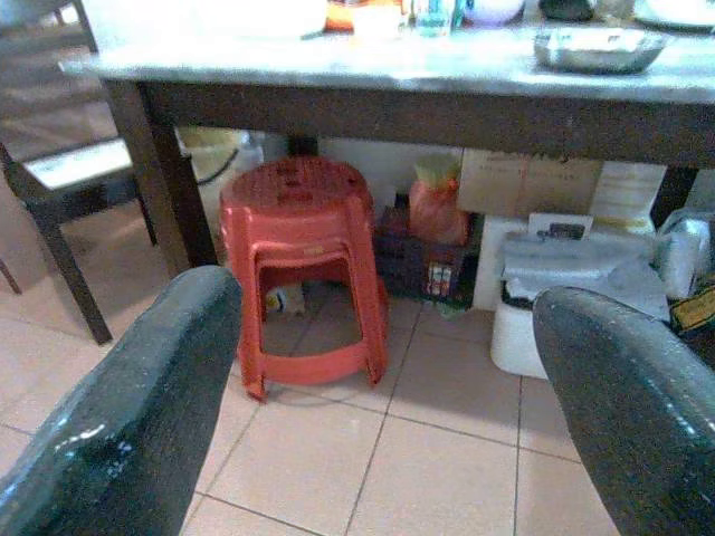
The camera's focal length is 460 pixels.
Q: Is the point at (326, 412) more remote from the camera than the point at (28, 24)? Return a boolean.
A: false
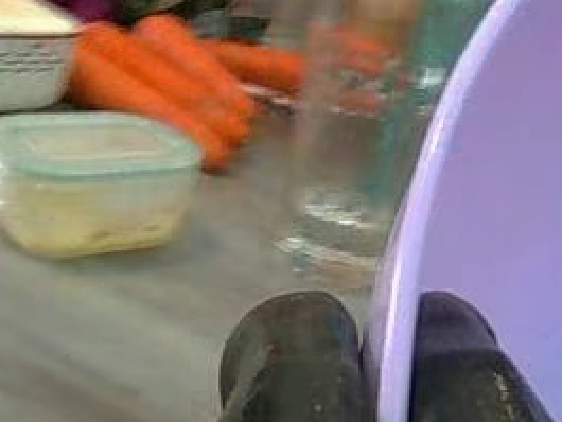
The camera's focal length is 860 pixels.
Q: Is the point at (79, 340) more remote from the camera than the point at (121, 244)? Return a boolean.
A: false
